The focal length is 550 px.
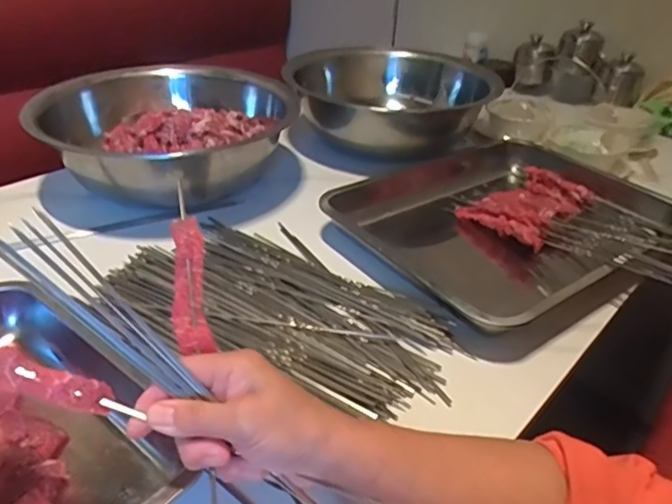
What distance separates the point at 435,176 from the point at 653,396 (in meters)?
0.993

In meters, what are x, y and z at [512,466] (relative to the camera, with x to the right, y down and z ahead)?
(0.113, 0.137, 0.352)

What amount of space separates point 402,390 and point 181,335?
20.2 centimetres

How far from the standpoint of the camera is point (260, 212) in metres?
0.814

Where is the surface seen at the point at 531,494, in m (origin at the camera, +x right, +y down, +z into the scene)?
(0.119, 0.148, 0.334)

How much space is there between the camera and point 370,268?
0.619m

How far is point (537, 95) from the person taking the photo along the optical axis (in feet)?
4.141

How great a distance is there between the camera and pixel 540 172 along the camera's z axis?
769 mm

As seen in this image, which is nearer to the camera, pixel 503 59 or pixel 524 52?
pixel 524 52

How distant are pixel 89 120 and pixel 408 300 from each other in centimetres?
48.3

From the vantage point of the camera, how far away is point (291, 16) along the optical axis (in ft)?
5.970

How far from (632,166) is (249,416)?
0.852 m

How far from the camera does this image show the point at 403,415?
44.7 centimetres

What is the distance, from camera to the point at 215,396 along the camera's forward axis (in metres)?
0.328

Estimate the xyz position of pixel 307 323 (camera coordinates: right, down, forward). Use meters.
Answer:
(-0.027, 0.068, 0.524)

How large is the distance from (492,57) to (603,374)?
2.830 ft

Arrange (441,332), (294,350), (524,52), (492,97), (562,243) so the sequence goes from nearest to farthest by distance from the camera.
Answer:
1. (294,350)
2. (441,332)
3. (562,243)
4. (492,97)
5. (524,52)

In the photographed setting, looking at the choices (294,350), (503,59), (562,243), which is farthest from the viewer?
(503,59)

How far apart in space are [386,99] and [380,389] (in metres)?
0.672

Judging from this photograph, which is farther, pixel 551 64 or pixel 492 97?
pixel 551 64

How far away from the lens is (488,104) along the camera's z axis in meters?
0.945

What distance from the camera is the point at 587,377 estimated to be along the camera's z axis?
147.2 centimetres

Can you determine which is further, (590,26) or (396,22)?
(396,22)
